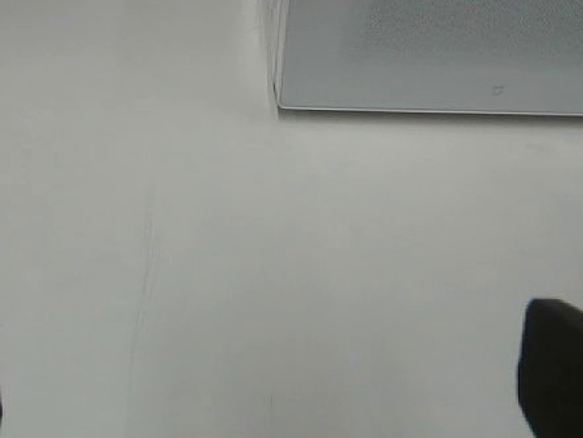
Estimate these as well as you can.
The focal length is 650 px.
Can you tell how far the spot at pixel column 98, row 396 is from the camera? About 37.2 centimetres
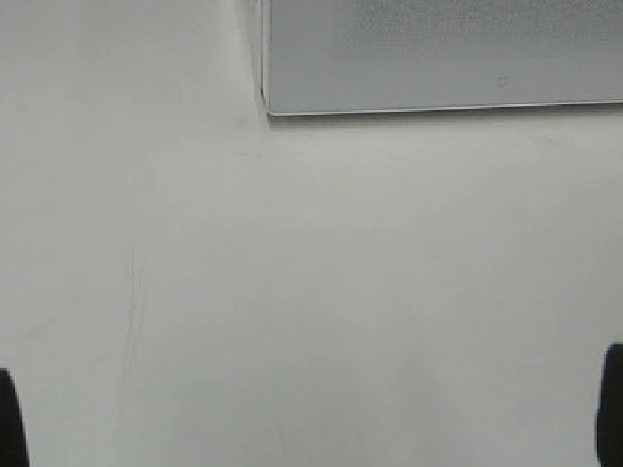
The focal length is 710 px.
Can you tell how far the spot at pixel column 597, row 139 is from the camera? About 53.7 centimetres
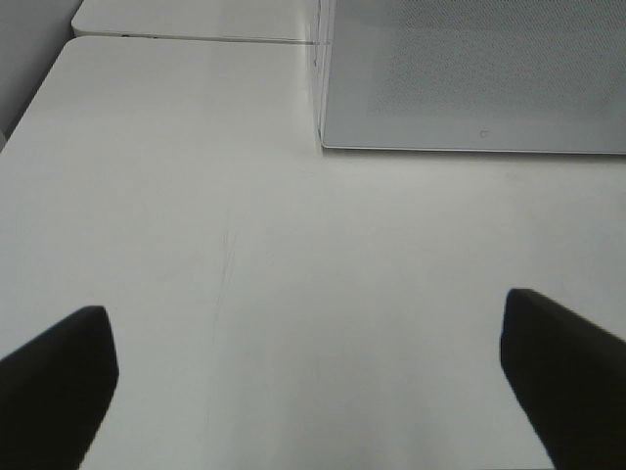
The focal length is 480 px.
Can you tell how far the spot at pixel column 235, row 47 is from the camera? About 68.7 centimetres
